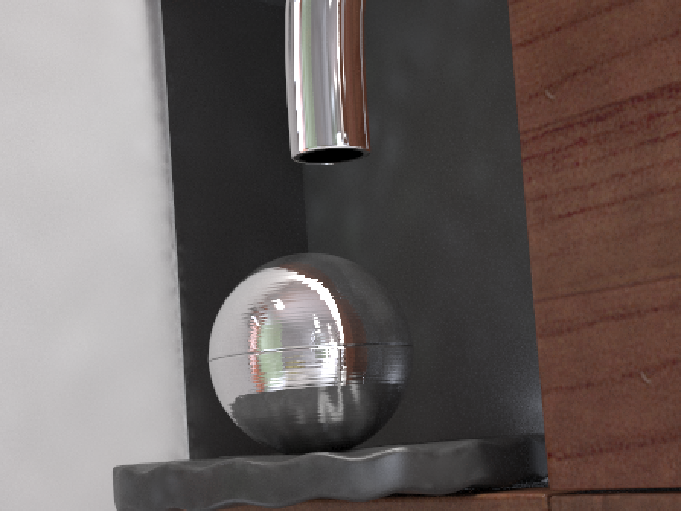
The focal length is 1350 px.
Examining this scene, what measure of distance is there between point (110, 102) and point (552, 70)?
34cm

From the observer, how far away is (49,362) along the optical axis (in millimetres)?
776

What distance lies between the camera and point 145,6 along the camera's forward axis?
0.85 m

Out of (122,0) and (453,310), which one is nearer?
(453,310)

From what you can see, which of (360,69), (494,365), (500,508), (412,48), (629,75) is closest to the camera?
(360,69)

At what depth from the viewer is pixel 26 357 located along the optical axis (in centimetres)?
77

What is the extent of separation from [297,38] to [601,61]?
0.26 meters

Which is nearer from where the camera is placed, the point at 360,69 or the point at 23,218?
the point at 360,69

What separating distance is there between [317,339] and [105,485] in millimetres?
218

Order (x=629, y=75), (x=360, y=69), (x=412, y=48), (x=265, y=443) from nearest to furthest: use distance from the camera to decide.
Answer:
(x=360, y=69), (x=629, y=75), (x=265, y=443), (x=412, y=48)

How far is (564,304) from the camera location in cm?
56

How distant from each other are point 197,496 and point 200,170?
0.31 metres

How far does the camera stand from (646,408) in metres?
0.52

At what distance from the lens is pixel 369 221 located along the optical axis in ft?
2.80

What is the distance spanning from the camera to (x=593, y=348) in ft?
1.79

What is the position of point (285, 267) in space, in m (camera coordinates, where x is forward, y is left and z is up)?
(0.66, 0.03, -0.01)

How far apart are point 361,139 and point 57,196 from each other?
508 millimetres

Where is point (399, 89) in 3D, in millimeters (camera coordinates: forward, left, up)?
(832, -37, 101)

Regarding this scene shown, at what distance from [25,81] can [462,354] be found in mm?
298

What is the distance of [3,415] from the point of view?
29.7 inches

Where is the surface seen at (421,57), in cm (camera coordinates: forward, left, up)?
(82, -5, 12)

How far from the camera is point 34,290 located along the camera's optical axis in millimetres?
777

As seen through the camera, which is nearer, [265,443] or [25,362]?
[265,443]
